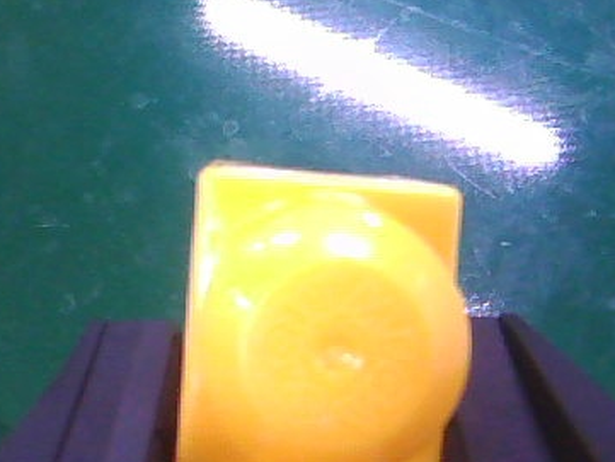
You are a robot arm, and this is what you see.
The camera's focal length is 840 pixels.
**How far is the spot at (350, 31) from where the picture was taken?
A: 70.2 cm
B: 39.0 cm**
B

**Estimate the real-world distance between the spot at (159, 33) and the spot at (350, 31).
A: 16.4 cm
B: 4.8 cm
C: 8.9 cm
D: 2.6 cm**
C

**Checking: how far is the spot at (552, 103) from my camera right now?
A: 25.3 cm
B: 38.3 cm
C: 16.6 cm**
B

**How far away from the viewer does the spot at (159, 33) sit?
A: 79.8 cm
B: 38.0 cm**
B

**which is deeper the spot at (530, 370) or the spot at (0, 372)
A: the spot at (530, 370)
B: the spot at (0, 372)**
B

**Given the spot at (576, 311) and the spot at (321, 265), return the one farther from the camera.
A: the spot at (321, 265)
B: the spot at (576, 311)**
B

